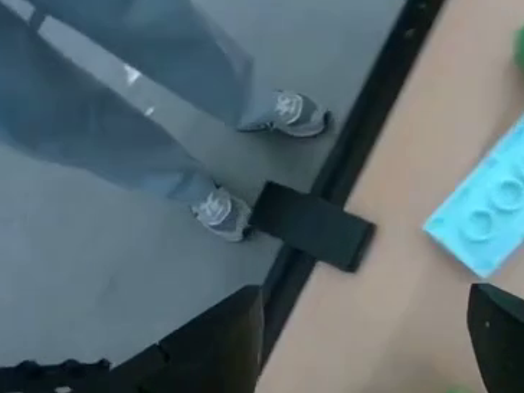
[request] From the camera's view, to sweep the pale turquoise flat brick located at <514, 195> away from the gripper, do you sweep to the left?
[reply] no
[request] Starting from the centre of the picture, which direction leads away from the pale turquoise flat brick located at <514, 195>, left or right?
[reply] left
